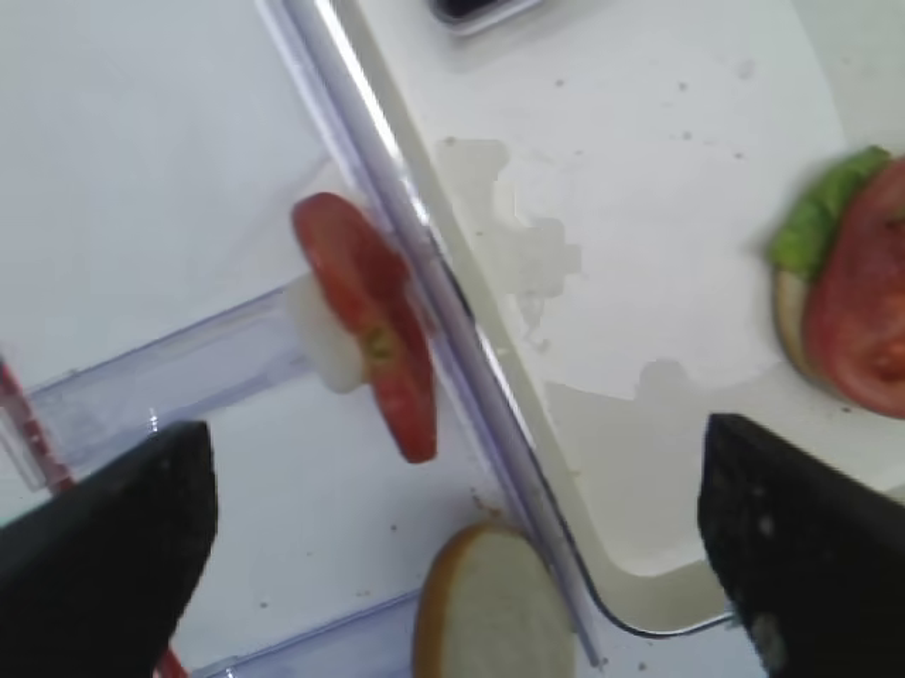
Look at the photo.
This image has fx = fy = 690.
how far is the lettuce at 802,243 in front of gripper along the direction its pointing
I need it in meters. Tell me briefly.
Looks like 0.134 meters.

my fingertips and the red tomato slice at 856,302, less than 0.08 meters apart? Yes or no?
no

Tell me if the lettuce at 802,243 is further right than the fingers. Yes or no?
yes

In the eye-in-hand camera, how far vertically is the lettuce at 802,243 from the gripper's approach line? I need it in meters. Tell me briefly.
0.001 meters up.

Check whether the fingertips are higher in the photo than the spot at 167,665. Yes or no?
Yes.

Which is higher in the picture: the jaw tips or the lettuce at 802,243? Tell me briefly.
The lettuce at 802,243 is higher in the picture.

